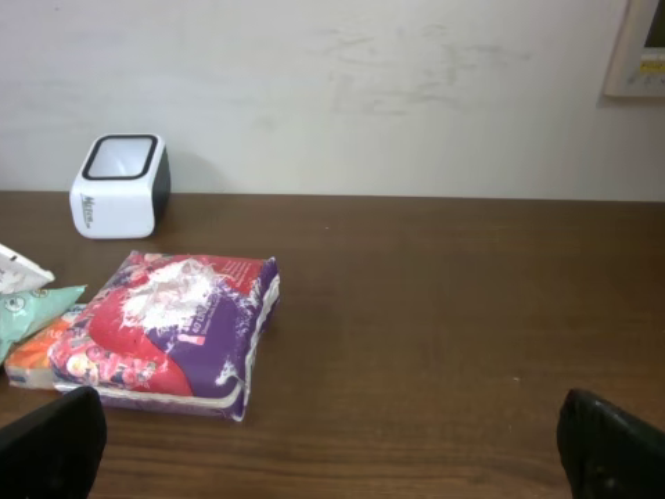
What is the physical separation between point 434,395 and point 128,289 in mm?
231

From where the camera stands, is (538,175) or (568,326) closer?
(568,326)

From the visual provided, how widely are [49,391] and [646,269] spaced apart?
0.557 meters

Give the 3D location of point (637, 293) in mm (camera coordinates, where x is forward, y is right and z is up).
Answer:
(432, 293, -42)

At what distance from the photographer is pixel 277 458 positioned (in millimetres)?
273

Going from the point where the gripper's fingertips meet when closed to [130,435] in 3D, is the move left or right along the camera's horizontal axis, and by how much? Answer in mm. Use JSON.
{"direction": "left", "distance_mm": 127}

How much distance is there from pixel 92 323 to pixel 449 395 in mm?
247

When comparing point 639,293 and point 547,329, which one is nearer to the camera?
point 547,329

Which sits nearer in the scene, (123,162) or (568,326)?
(568,326)

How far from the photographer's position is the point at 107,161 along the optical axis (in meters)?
0.517

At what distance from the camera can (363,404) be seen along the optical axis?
1.019 feet

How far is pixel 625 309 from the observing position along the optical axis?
41.0cm

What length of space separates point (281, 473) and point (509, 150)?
490 mm

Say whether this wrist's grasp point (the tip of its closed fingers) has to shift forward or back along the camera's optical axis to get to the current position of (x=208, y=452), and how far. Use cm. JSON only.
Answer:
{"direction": "forward", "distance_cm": 18.1}

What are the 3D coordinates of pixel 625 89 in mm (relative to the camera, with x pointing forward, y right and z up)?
(535, 349, 191)

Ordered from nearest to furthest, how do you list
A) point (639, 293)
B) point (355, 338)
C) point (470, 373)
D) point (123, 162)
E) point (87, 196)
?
point (470, 373) → point (355, 338) → point (639, 293) → point (87, 196) → point (123, 162)

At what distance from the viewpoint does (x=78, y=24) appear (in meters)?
0.520

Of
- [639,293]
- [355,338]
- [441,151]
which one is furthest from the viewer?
[441,151]

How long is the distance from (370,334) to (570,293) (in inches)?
8.09

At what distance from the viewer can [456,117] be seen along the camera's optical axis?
1.856 feet

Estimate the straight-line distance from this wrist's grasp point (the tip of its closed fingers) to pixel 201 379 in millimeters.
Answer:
193

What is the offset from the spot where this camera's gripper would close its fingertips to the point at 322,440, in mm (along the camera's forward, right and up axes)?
(190, -5, -87)

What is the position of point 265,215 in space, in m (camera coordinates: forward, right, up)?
(0.567, -0.085, 0.043)

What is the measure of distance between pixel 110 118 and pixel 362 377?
0.476m

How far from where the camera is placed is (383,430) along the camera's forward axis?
0.960 ft

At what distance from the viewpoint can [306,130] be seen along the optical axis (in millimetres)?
580

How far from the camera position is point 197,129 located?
0.582 metres
